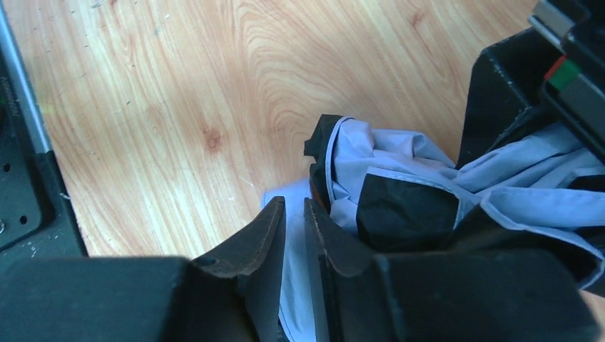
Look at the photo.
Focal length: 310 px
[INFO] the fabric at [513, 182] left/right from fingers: 64 mm right
